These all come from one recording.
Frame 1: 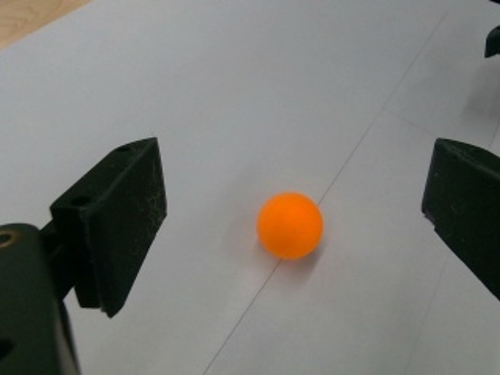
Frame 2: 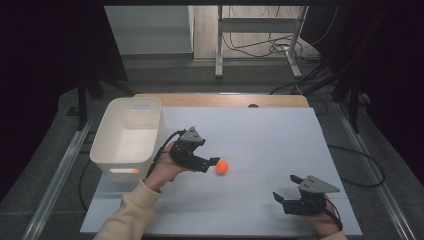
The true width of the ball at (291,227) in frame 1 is 3.8 cm.
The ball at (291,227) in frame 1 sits 19.1 cm from the camera.
